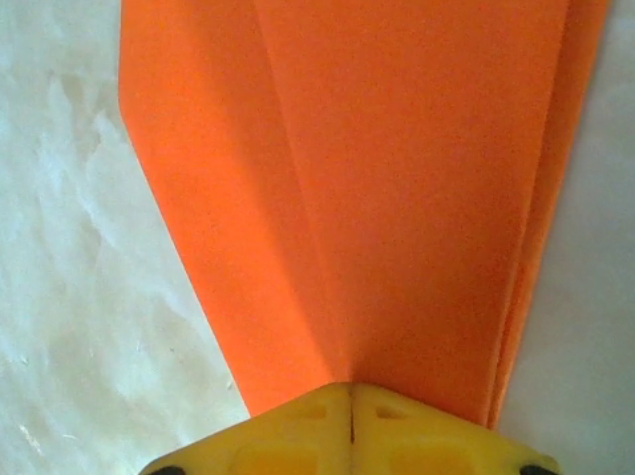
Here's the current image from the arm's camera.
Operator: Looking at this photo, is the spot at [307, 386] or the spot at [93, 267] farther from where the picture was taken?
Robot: Looks like the spot at [93, 267].
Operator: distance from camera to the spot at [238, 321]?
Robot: Around 10.9 centimetres.
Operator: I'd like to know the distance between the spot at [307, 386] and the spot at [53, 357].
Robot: approx 10.9 centimetres
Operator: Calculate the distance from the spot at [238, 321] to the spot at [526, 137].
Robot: Somewhere around 6.8 centimetres.
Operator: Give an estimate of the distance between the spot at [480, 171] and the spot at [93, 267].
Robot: Roughly 11.2 centimetres in a straight line.
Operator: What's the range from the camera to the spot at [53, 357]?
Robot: 17.1 centimetres or so.
